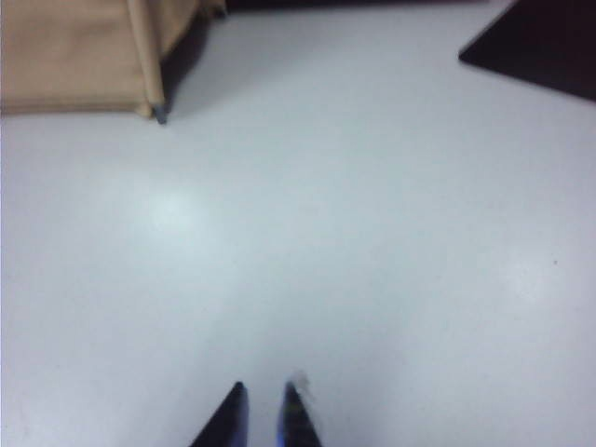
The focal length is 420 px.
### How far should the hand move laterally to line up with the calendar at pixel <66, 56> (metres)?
Left by 0.140 m

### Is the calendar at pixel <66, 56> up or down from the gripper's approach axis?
Up

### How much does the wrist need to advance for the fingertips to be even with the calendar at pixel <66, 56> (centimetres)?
About 20.9 cm

